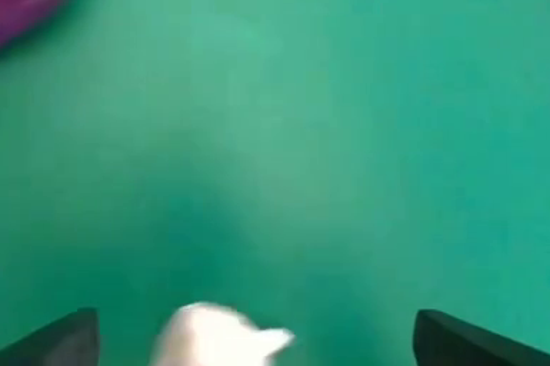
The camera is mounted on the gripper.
lateral correction for the loose garlic bulb at (209,363):
Left.
tool-frame up/down offset to the loose garlic bulb at (209,363):
13 millimetres down.
